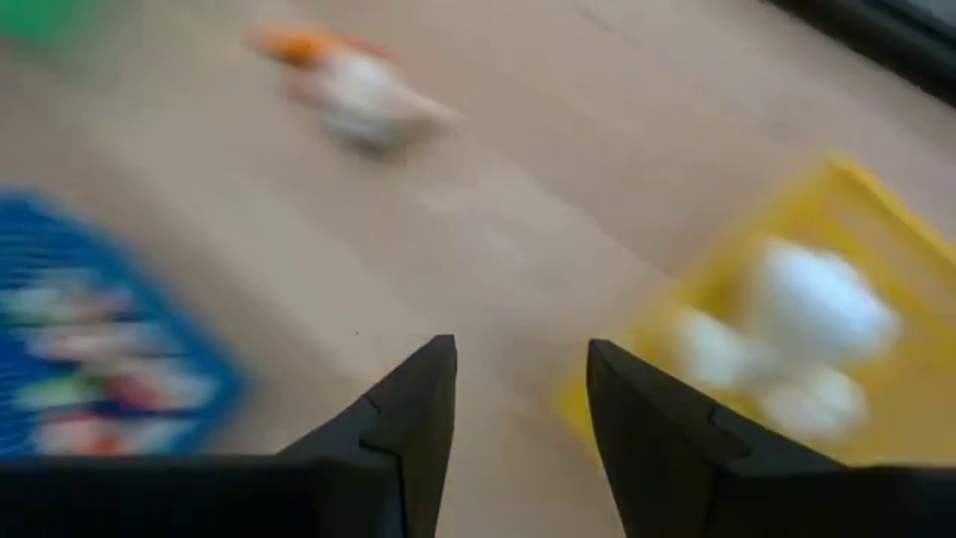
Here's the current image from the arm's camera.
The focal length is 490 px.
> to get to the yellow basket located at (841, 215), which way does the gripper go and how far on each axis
6.3 in to the right, 0.0 in up and 5.0 in forward in the gripper frame.
